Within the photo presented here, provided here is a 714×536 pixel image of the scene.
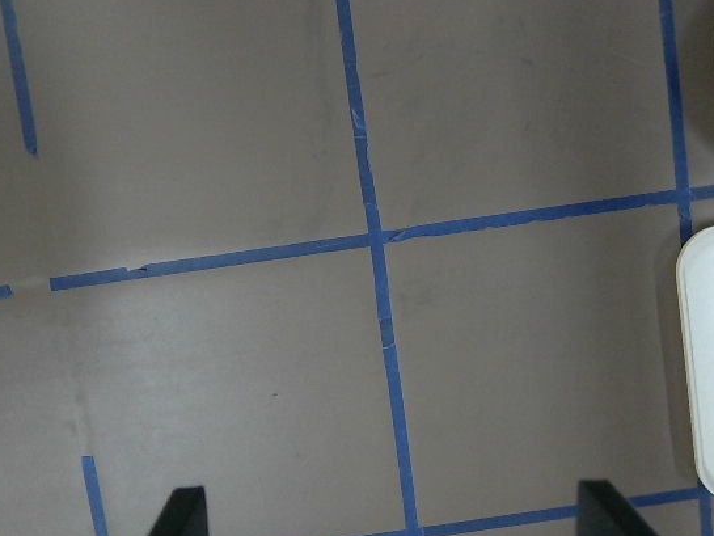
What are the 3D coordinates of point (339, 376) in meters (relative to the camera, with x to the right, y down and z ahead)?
(-0.013, 0.085, 0.472)

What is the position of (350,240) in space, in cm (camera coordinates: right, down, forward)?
(-0.5, -2.1, 46.2)

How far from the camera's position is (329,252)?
0.46 meters

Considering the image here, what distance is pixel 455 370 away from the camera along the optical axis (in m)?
0.47

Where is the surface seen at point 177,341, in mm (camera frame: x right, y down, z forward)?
(-138, 56, 463)

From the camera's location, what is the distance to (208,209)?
45.5 cm

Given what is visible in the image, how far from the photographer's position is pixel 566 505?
49.0 centimetres

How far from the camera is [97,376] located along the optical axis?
463 mm

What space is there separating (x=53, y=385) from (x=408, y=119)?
1.111 ft

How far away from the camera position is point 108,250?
45.5 centimetres

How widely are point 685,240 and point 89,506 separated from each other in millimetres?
509

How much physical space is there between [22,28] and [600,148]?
1.427 feet

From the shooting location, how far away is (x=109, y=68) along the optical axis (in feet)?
1.45

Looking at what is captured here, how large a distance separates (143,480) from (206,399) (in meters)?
0.08

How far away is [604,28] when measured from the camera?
45.5cm

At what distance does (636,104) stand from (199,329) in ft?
1.22

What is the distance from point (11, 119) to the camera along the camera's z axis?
1.455ft

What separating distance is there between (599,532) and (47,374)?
43.9cm
